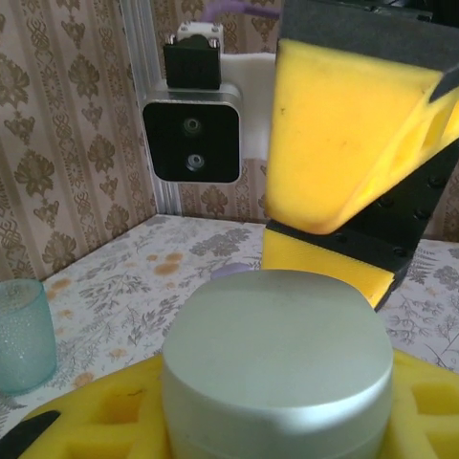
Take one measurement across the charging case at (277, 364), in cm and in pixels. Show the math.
Real size ≈ 3.5 cm
Endpoints: (163, 364), (392, 364)
Apparent size = 392 - 163 = 229 px
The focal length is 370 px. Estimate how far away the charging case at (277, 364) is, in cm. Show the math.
Distance = focal length × real size / apparent size = 370 × 3.5 / 229 = 5.7 cm
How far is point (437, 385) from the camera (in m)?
0.067
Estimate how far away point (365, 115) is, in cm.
7.2
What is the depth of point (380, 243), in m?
0.161
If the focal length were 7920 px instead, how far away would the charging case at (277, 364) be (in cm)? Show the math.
Distance = focal length × real size / apparent size = 7920 × 3.5 / 229 = 121.0 cm
